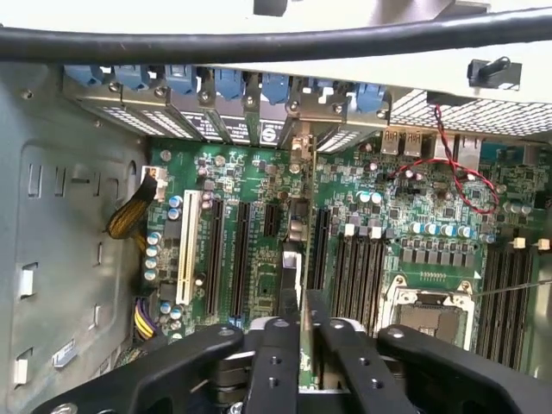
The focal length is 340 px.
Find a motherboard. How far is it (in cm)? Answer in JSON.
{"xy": [395, 250], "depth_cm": 27.3}
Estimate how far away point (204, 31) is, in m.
0.110
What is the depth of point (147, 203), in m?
0.201
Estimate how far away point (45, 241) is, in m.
0.153
